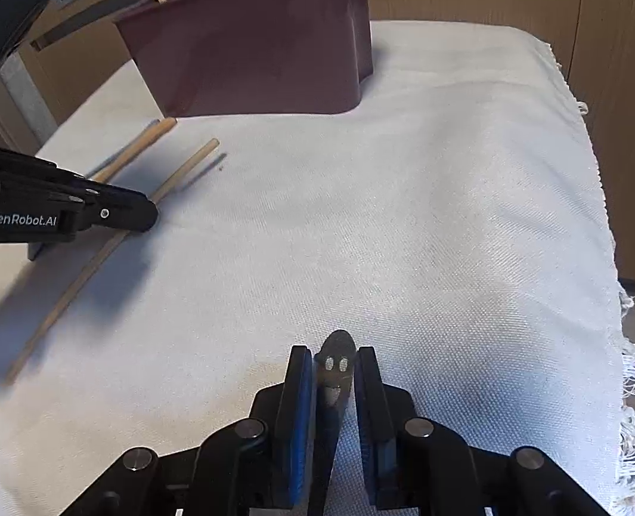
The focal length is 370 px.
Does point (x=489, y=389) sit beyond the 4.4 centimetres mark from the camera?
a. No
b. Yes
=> b
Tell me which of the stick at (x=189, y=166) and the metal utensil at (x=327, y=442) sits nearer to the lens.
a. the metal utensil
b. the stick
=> a
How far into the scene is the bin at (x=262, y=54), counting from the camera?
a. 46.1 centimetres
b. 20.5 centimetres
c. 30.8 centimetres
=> b
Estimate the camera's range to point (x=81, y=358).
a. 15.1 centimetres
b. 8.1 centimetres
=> a
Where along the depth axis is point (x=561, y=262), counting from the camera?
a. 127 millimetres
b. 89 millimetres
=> a
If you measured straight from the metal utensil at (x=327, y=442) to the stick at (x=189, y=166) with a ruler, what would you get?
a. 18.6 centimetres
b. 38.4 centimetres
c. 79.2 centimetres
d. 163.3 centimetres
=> a
